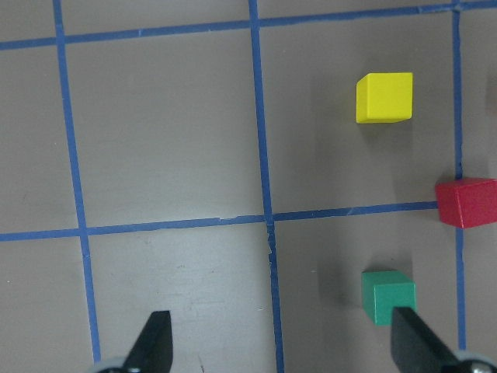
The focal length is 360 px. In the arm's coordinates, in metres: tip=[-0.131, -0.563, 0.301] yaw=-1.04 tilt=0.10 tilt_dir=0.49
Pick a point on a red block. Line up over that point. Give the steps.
Red block: at (467, 200)
Spot straight below the gripper: (261, 229)
Gap right in the picture ≈ 0.232 m
Gap up in the picture ≈ 0.036 m
Picture right, in the arm's axes = (cos(yaw), sin(yaw)) = (cos(-1.04), sin(-1.04)) = (0.506, -0.862)
Picture up, in the arm's axes = (-sin(yaw), cos(yaw)) = (0.862, 0.506)
Move = gap right · picture right + gap up · picture up = 0.232 · (0.506, -0.862) + 0.036 · (0.862, 0.506) = (0.148, -0.182) m
Target = tip + move = (-0.131, -0.563) + (0.148, -0.182) = (0.017, -0.745) m
Length of the move = √(0.148² + (-0.182)²) = 0.235 m
Already lined up (within 0.02 m)? 0.235 ≥ 0.02, so no
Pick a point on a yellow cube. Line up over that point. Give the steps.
Yellow cube: at (384, 97)
Spot straight below the gripper: (261, 229)
Gap right in the picture ≈ 0.137 m
Gap up in the picture ≈ 0.151 m
Picture right, in the arm's axes = (cos(yaw), sin(yaw)) = (cos(-1.04), sin(-1.04)) = (0.506, -0.862)
Picture up, in the arm's axes = (-sin(yaw), cos(yaw)) = (0.862, 0.506)
Move = gap right · picture right + gap up · picture up = 0.137 · (0.506, -0.862) + 0.151 · (0.862, 0.506) = (0.199, -0.042) m
Target = tip + move = (-0.131, -0.563) + (0.199, -0.042) = (0.068, -0.605) m
Length of the move = √(0.199² + (-0.042)²) = 0.203 m
Already lined up (within 0.02 m)? 0.203 ≥ 0.02, so no
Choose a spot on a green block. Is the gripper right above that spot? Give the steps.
Green block: at (387, 289)
Spot straight below the gripper: (261, 229)
Gap right in the picture ≈ 0.142 m
Gap up in the picture ≈ -0.066 m
Picture right, in the arm's axes = (cos(yaw), sin(yaw)) = (cos(-1.04), sin(-1.04)) = (0.506, -0.862)
Picture up, in the arm's axes = (-sin(yaw), cos(yaw)) = (0.862, 0.506)
Move = gap right · picture right + gap up · picture up = 0.142 · (0.506, -0.862) + (-0.066) · (0.862, 0.506) = (0.015, -0.156) m
Target = tip + move = (-0.131, -0.563) + (0.015, -0.156) = (-0.116, -0.719) m
Length of the move = √(0.015² + (-0.156)²) = 0.157 m
Lined up (within 0.02 m)? 0.157 ≥ 0.02, so no
